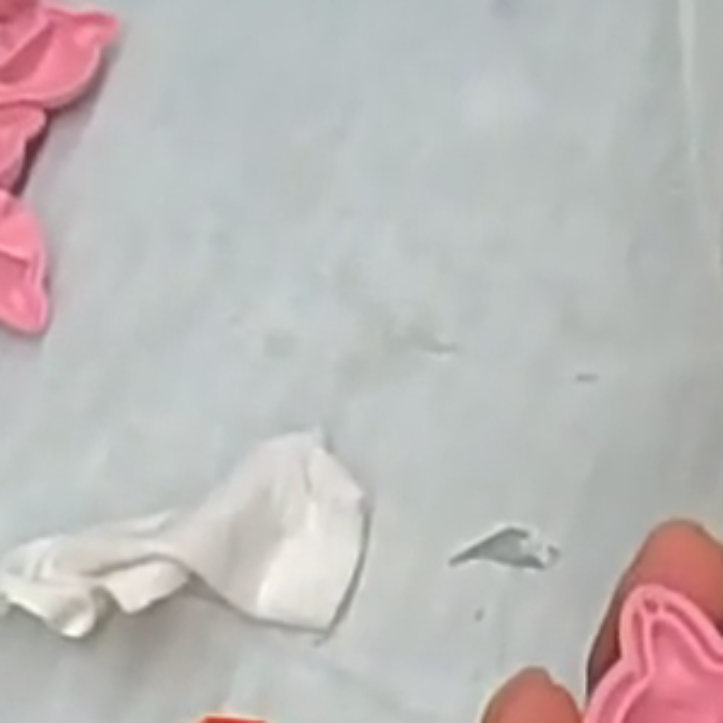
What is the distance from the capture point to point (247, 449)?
1.290ft

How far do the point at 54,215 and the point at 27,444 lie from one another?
2.28 inches

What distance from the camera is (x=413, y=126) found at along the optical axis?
0.437m

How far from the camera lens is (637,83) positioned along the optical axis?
0.438 metres

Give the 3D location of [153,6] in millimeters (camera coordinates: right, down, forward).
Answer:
(-52, -89, 456)

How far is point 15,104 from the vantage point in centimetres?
43.1

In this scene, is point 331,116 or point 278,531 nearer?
point 278,531

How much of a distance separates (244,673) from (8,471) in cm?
7.1

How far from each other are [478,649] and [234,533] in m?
0.056

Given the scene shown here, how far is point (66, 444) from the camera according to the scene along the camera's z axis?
1.305ft

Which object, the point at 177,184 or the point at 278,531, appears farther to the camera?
the point at 177,184

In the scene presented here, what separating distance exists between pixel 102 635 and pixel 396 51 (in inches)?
6.60

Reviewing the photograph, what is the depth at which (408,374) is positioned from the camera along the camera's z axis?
40.1 centimetres

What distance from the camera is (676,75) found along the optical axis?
0.438 m

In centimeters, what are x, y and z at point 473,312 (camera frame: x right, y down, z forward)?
(2.6, -1.1, 40.8)

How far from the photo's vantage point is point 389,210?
42.4 centimetres

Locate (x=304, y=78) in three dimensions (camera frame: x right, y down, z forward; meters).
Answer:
(-0.014, -0.070, 0.447)

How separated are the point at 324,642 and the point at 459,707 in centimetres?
3.2

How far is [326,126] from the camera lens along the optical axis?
17.27 inches
